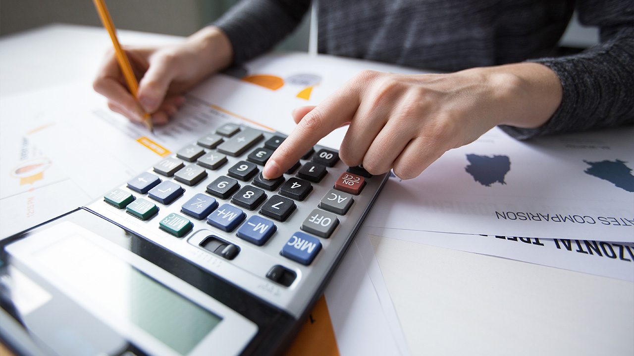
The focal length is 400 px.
**Whats the length of the calculator keypad
[cm]**
Around 13.5 cm long.

